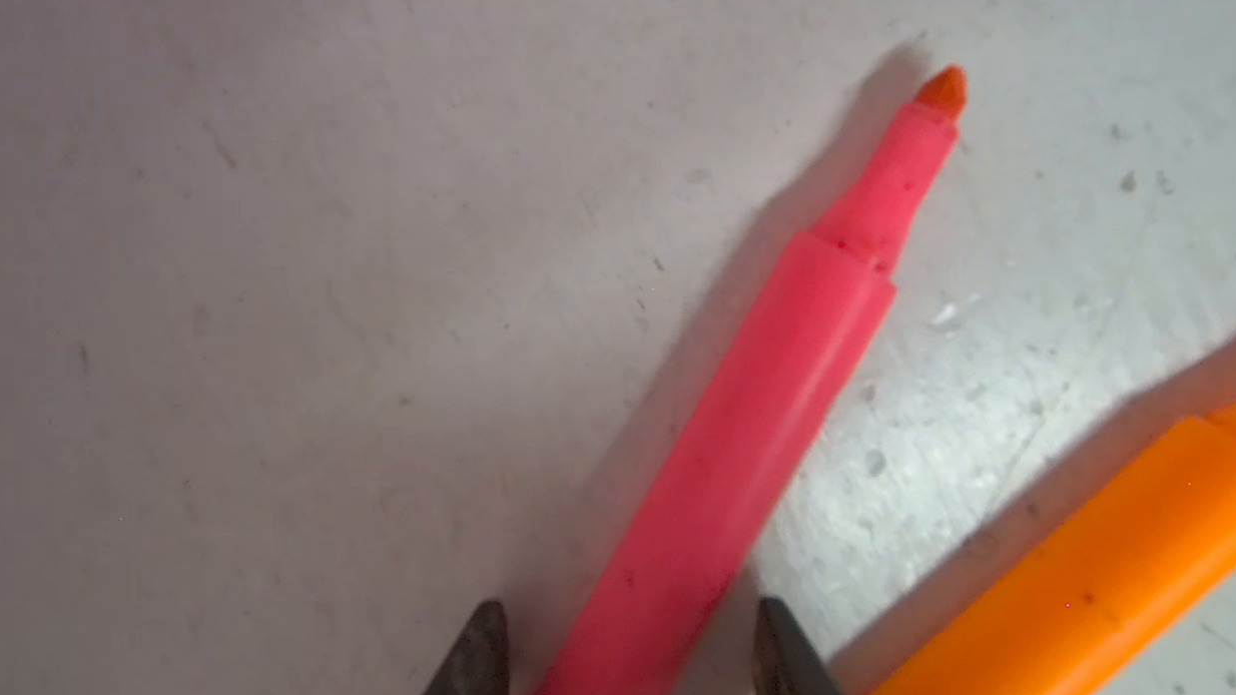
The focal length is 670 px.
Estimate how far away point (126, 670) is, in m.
0.098
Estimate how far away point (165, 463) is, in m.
0.096
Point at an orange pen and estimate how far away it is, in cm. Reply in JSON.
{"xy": [1200, 500], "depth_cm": 8.3}
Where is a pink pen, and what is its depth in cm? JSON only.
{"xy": [826, 294], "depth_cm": 8.4}
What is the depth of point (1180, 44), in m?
0.090
